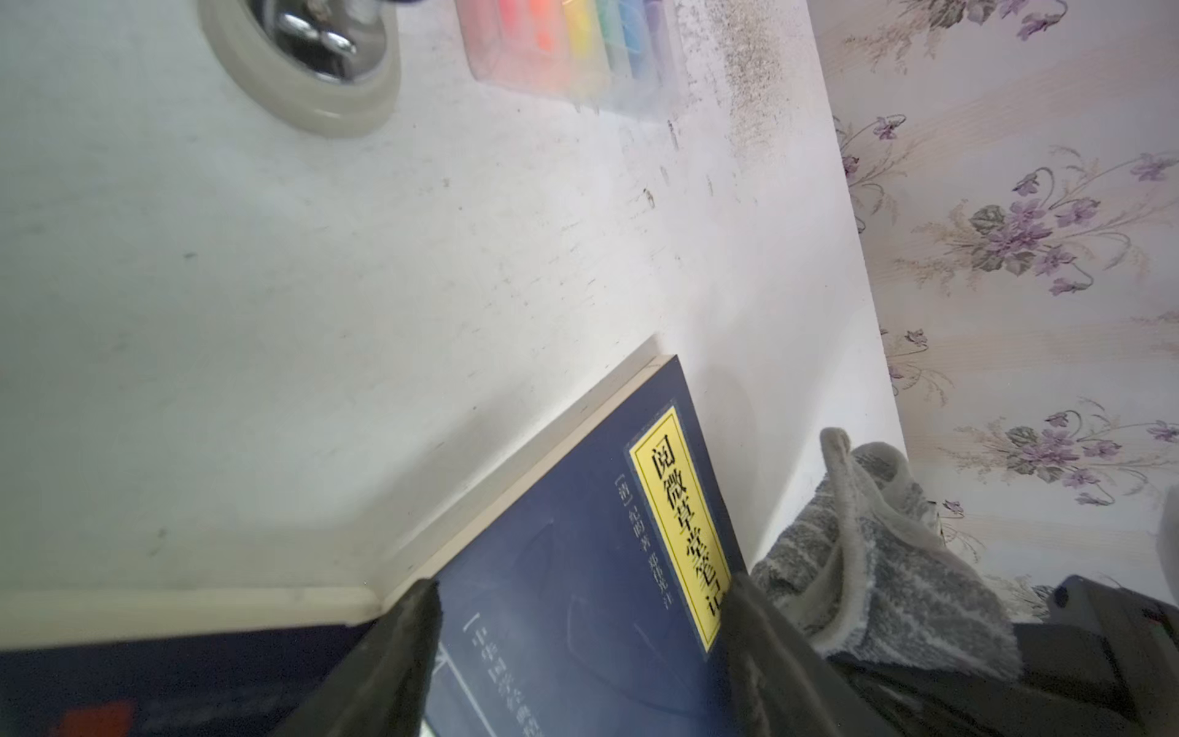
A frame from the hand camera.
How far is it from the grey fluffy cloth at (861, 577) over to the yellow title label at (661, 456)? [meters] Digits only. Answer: 0.085
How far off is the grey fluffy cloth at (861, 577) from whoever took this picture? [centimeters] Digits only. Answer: 15.5
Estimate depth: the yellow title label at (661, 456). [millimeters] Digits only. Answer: 161
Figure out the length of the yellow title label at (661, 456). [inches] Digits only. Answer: 3.5
